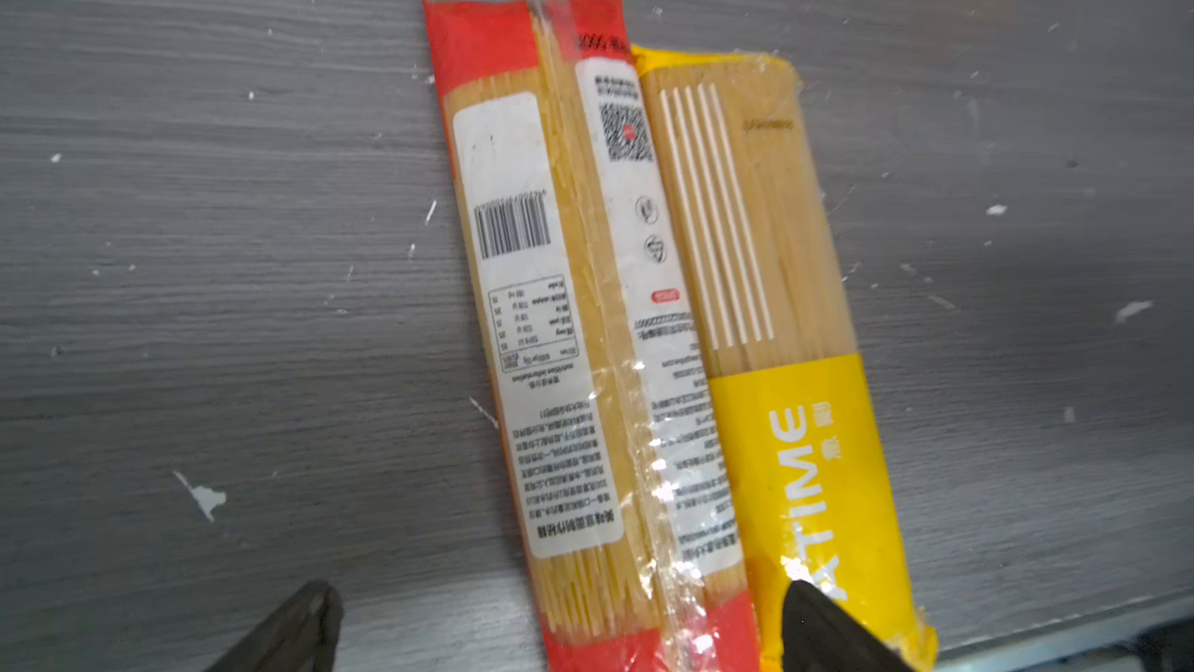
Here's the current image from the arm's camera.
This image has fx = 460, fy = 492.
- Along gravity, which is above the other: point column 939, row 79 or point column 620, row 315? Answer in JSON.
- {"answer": "point column 620, row 315"}
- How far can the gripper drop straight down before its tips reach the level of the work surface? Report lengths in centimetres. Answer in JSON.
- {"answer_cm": 9.2}
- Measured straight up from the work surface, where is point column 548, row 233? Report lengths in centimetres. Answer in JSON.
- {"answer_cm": 2.7}
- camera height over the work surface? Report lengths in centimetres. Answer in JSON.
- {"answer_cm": 19.1}
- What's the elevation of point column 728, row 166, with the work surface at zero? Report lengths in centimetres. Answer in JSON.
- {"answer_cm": 2.7}
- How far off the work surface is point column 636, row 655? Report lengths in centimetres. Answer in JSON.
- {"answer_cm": 3.0}
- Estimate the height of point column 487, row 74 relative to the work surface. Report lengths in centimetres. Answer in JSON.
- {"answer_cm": 2.3}
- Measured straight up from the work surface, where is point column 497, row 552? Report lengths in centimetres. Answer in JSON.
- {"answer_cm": 0.0}
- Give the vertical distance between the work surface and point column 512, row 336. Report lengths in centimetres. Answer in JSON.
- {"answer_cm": 2.1}
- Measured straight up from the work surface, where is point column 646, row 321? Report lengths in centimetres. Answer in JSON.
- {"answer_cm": 3.0}
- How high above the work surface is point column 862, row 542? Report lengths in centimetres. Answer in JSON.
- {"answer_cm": 3.3}
